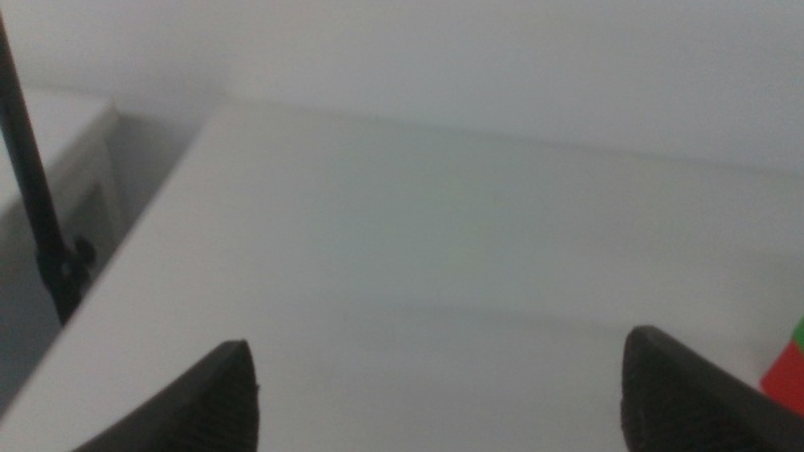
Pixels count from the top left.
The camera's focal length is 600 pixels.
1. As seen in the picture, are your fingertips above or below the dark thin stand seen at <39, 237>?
Below.
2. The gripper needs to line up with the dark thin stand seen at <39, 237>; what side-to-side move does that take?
28.8 centimetres left.
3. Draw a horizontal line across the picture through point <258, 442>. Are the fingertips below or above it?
Above.
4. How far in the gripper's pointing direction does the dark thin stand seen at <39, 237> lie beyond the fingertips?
31.3 centimetres.
